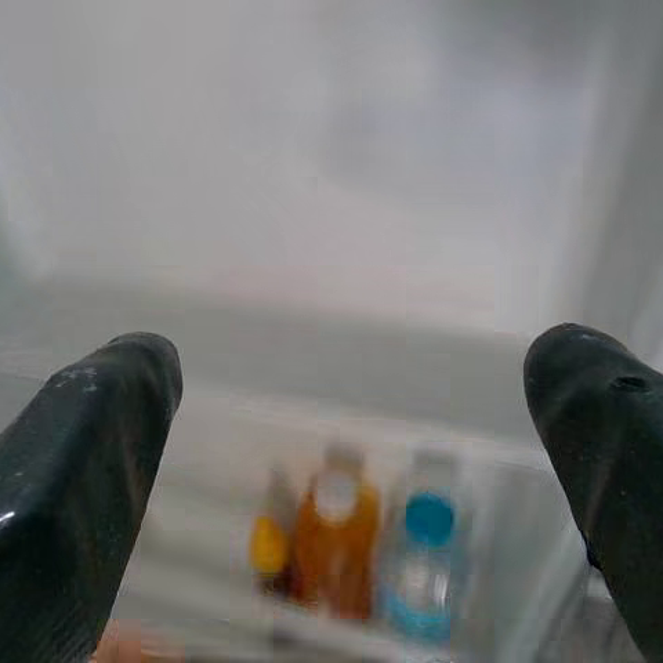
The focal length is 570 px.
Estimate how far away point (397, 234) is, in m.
0.261
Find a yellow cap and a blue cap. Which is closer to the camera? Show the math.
Yellow cap: pixel (270, 546), depth ~ 43.3 cm
Blue cap: pixel (430, 511), depth ~ 34.3 cm
Comparison: 34.3 < 43.3
Closer to the camera: blue cap
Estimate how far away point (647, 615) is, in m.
0.070
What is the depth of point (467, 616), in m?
0.387
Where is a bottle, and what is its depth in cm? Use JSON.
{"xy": [337, 521], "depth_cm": 39.8}
